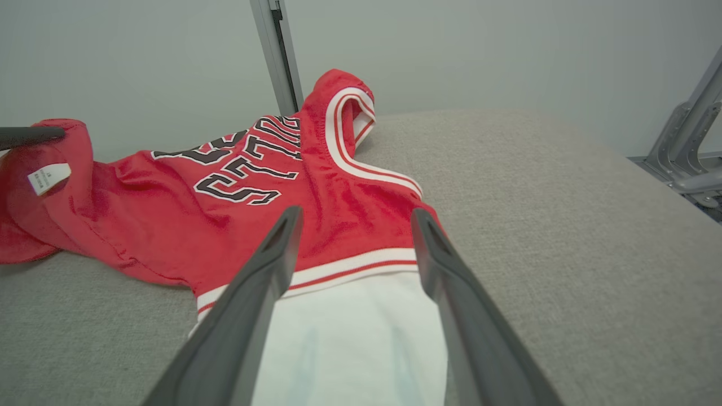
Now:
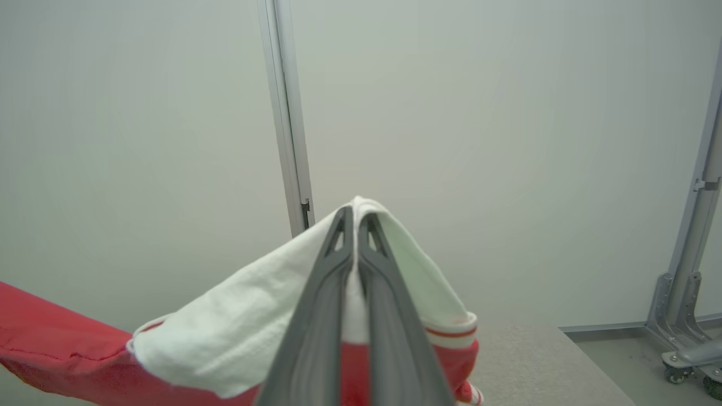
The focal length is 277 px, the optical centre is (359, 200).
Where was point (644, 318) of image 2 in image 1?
[645, 153]
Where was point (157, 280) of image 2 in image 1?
[119, 124]
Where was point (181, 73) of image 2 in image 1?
out of view
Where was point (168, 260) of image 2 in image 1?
[124, 98]
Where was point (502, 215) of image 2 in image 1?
[523, 20]
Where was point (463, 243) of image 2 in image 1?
[470, 61]
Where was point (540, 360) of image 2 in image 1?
[561, 141]
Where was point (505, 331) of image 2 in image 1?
[520, 122]
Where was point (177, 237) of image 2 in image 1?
[125, 66]
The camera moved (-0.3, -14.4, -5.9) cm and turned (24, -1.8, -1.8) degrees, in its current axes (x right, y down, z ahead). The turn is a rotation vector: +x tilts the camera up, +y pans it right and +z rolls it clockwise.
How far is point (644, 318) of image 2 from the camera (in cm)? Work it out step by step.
In image 1: (645, 153)
Lens distortion: too large to triangulate
Estimated depth: about 76.1 cm
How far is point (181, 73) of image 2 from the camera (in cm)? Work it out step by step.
In image 1: out of view, so can't triangulate
Estimated depth: about 64.5 cm
